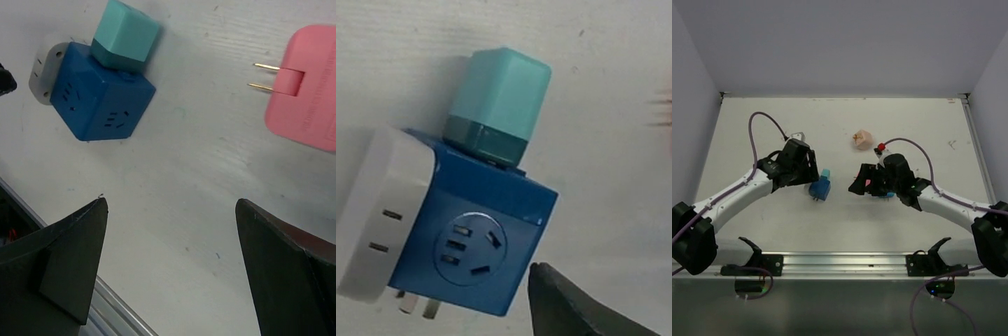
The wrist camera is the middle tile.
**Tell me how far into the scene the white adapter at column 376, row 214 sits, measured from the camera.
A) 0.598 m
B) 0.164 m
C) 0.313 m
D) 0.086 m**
B) 0.164 m

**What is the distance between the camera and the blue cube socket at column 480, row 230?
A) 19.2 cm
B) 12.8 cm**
A) 19.2 cm

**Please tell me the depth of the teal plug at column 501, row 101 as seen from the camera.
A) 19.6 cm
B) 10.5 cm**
A) 19.6 cm

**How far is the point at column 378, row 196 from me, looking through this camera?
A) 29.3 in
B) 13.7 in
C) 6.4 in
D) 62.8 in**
C) 6.4 in

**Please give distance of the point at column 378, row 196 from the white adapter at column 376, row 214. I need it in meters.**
0.006 m.

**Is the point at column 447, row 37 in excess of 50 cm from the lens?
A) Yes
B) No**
B) No

